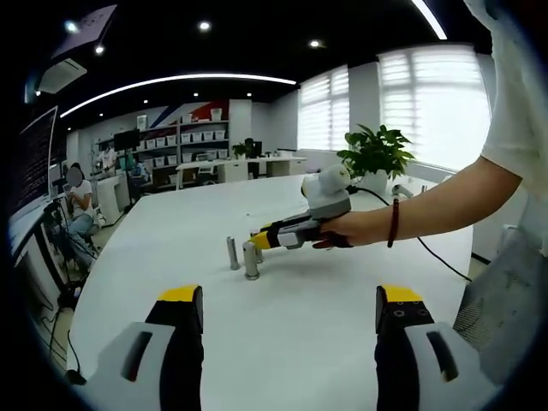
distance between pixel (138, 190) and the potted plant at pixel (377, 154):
431.5 centimetres
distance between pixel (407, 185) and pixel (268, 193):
101.7 centimetres
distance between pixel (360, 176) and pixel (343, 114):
277.3 centimetres
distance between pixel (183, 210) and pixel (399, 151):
99.6 centimetres
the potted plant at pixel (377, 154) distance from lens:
76.3 centimetres
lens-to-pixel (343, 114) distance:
299.8 centimetres
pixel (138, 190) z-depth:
297.2 centimetres
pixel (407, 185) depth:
111.3 centimetres
